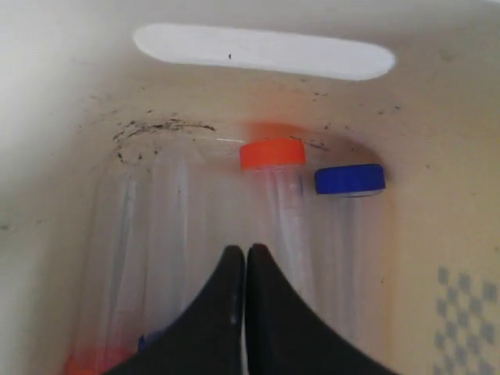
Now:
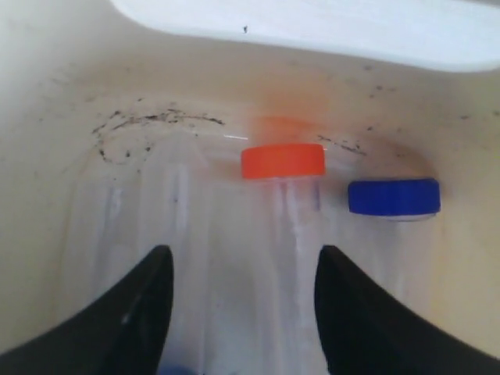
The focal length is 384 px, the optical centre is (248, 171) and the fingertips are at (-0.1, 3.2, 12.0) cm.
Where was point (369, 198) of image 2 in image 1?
[331, 180]
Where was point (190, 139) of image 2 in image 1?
[189, 143]
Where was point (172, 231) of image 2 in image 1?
[177, 217]
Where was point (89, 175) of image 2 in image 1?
[110, 173]
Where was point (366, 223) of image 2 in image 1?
[330, 201]
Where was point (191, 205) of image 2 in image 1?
[192, 196]
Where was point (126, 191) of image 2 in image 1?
[139, 186]
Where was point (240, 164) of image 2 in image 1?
[239, 158]
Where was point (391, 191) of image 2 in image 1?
[347, 174]
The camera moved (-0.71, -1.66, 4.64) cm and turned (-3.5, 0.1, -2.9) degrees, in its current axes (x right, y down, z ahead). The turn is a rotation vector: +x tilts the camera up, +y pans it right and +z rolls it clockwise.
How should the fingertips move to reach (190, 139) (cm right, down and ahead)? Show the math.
Match in image 1: (189, 143)
Lens distortion: small
Corrected for the turn = (189, 143) rotated by (3.5, -0.1, 2.9) degrees = (190, 116)
Parallax in y = 116 - 139 = -23 px
Pixels from centre = 116 - 171 = -55 px
Depth = (focal length × move down - pixels from centre × move ahead) / parallax = (384 × (-1.66) - (-55) × 4.64) / (-23) = (-637.44 - (-255.2)) / (-23) = -382.24 / (-23) = 16.6 cm
Right of the camera = (x - centre x) × depth / focal length = (190 - 248) × 16.6 / 384 = -2.5 cm
Down from the camera = (y - centre y) × depth / focal length = (139 - 171) × 16.6 / 384 = -1.4 cm
From the fingertips = (right, down, depth) - fingertips = (-2.5, -1.4, 16.6) - (-0.1, 3.2, 12.0) = (-2.4, -4.6, 4.6) cm
Between the fingers? no
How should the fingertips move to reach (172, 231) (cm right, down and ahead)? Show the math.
Match in image 1: (177, 217)
Lens distortion: small
Corrected for the turn = (177, 217) rotated by (3.5, -0.1, 2.9) degrees = (175, 190)
Parallax in y = 190 - 231 = -41 px
Pixels from centre = 190 - 171 = 19 px
Depth = (focal length × move down - pixels from centre × move ahead) / parallax = (384 × (-1.66) - 19 × 4.64) / (-41) = (-637.44 - 88.16) / (-41) = -725.6 / (-41) = 17.7 cm
Right of the camera = (x - centre x) × depth / focal length = (172 - 248) × 17.7 / 384 = -3.5 cm
Down from the camera = (y - centre y) × depth / focal length = (231 - 171) × 17.7 / 384 = 2.8 cm
From the fingertips = (right, down, depth) - fingertips = (-3.5, 2.8, 17.7) - (-0.1, 3.2, 12.0) = (-3.4, -0.4, 5.7) cm
Between the fingers? no
